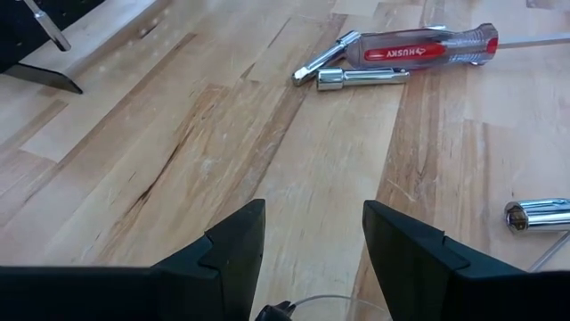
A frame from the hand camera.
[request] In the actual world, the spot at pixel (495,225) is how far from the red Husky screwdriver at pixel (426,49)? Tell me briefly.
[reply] approx 133 mm
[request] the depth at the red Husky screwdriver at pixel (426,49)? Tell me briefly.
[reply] 214 mm.
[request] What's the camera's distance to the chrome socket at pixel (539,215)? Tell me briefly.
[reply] 142 mm from the camera.
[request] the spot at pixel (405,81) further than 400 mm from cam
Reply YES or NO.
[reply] NO.
